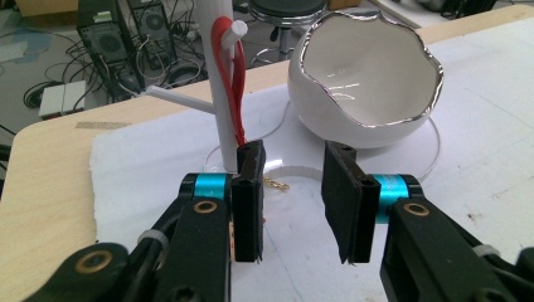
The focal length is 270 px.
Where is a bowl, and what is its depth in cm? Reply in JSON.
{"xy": [365, 78], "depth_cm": 29.6}
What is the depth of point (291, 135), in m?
0.287
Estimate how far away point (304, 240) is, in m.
0.223
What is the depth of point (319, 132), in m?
0.247
